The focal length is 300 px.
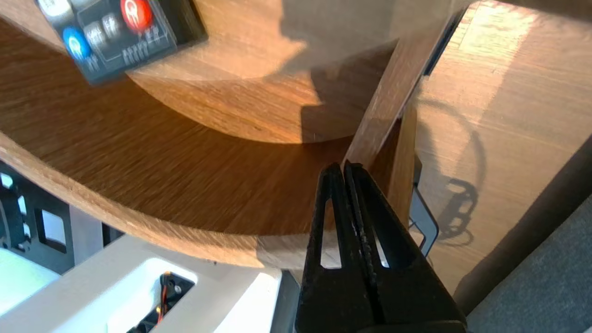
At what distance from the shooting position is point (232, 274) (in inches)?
11.69

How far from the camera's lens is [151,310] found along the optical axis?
34.8 centimetres

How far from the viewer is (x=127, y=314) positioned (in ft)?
0.998
